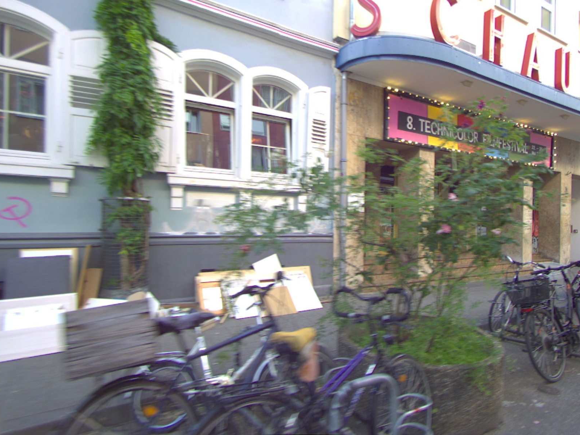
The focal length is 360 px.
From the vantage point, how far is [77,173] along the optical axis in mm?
4759

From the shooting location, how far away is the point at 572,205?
42.5ft

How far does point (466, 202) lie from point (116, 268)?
4250mm

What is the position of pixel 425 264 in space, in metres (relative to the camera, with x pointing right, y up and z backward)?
(1.07, -0.35, -2.75)

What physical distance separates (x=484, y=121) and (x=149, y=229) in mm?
4383

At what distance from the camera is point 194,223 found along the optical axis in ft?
17.9

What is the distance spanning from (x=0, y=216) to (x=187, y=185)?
2.21 metres

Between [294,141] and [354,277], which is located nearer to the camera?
[294,141]

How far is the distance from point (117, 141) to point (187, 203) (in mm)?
1257

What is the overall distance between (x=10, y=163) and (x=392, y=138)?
6.20 meters

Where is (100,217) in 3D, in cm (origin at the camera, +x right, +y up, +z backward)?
(-249, 0, -483)

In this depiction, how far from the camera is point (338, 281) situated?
21.8 feet

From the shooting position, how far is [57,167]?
4.55 m

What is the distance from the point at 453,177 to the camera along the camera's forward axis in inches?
106

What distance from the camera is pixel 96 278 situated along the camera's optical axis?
476cm

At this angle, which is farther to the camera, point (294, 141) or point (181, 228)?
point (294, 141)

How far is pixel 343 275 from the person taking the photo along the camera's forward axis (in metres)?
6.64

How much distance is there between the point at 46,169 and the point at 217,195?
2.18 metres

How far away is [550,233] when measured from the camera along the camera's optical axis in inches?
430

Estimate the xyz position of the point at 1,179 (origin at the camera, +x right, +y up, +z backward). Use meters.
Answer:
(-3.41, 0.43, -4.39)

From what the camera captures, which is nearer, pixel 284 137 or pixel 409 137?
pixel 284 137

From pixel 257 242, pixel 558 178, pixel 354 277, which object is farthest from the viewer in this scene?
pixel 558 178

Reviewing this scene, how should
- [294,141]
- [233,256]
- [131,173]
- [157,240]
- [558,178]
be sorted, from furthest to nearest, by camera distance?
[558,178] > [294,141] > [157,240] > [131,173] > [233,256]
